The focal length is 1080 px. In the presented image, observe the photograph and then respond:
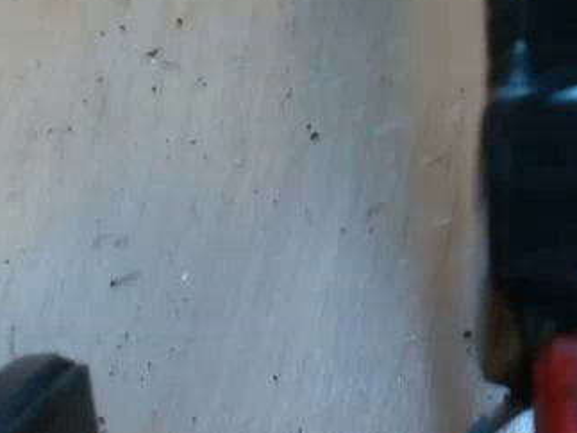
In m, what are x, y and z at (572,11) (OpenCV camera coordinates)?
(0.026, -0.019, 0.097)

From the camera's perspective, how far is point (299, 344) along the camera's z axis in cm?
23.6

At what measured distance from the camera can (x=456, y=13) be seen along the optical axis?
253 millimetres

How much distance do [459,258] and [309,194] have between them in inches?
1.46

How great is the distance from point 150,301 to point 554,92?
16.2 cm

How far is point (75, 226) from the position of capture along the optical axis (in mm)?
251

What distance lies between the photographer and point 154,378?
0.238m

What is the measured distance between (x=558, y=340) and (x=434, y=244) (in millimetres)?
150

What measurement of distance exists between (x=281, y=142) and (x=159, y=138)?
0.092 ft

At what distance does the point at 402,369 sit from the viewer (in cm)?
23.2

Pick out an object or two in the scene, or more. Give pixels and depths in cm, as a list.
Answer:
- speckled tabletop (181, 74): 25.8 cm

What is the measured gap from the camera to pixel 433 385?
0.230 meters

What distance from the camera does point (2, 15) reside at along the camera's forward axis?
0.268m

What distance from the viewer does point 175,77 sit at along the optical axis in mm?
258

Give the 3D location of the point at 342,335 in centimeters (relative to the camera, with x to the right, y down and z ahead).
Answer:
(1.2, 2.6, 23.5)
